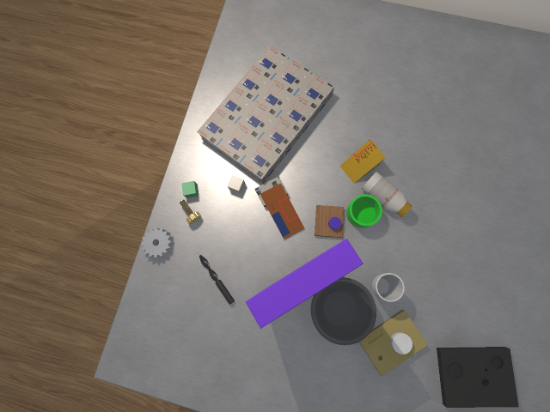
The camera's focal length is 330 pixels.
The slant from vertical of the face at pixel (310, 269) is 90°.
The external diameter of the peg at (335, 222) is 2.4 cm.
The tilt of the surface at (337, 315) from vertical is 90°.
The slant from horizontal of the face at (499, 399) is 0°.
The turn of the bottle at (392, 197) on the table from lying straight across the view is 43°.
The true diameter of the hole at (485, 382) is 1.2 cm.
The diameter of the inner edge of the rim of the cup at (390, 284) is 4.3 cm.
